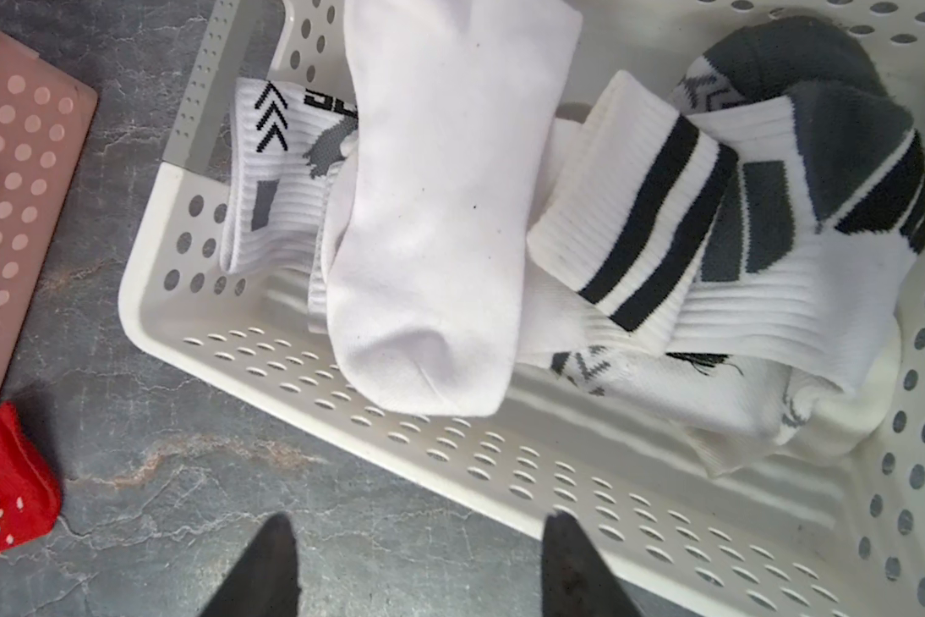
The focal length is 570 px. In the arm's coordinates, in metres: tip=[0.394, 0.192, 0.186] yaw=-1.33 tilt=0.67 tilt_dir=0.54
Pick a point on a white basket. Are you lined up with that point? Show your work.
White basket: at (741, 613)
Going straight down, the gripper lands at: (498, 421)
Offset right in the picture ≈ 0.072 m
Offset up in the picture ≈ -0.036 m
Picture right, in the arm's axes = (cos(yaw), sin(yaw)) = (cos(-1.33), sin(-1.33)) = (0.238, -0.971)
Picture up, in the arm's axes = (-sin(yaw), cos(yaw)) = (0.971, 0.238)
Move = offset right · picture right + offset up · picture up = 0.072 · (0.238, -0.971) + (-0.036) · (0.971, 0.238) = (-0.018, -0.078) m
Goal = tip + move = (0.394, 0.192) + (-0.018, -0.078) = (0.376, 0.114) m
Distance to move = √((-0.018)² + (-0.078)²) = 0.080 m
Lined up (within 0.02 m)? 0.080 ≥ 0.02, so no
